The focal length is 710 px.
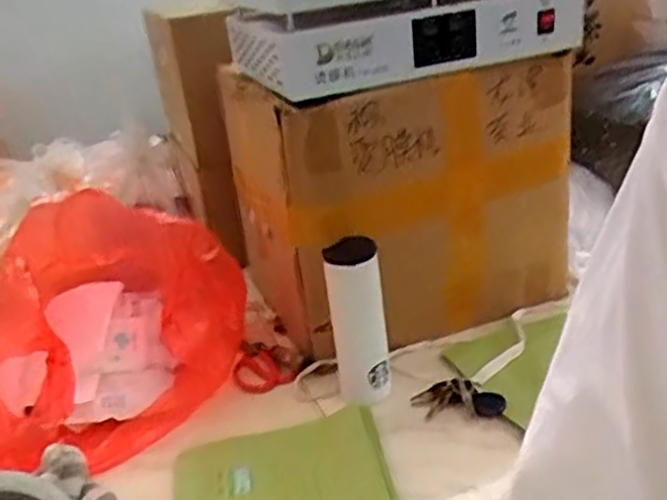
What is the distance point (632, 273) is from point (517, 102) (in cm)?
76.8

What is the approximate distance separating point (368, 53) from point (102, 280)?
0.57 metres

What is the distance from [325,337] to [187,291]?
236 mm

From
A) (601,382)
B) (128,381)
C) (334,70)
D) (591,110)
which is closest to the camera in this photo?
(601,382)

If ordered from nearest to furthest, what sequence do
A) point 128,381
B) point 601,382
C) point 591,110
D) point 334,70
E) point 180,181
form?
1. point 601,382
2. point 334,70
3. point 128,381
4. point 591,110
5. point 180,181

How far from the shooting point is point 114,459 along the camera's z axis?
0.91 metres

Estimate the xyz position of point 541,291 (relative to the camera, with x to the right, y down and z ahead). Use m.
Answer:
(0.323, 0.065, 1.107)

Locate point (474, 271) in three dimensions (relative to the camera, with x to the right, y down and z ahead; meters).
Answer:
(0.208, 0.032, 1.047)

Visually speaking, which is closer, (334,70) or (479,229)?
(334,70)

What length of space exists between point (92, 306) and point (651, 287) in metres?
1.05

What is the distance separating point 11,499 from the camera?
676 mm

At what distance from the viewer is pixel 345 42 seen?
0.86 meters

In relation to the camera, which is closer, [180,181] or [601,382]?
[601,382]

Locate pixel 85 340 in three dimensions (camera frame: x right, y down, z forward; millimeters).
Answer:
(-414, 151, 1188)

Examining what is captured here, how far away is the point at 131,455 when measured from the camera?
2.990ft

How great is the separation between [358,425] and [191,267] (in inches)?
14.13

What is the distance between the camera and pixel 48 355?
2.940ft

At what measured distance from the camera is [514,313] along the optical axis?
1096 millimetres

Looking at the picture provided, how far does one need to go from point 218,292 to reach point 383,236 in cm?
32.3

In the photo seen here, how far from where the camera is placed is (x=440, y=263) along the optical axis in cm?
101.8

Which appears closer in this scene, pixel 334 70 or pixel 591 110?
pixel 334 70

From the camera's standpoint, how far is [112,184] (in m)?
1.49

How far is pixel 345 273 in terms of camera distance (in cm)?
91.4
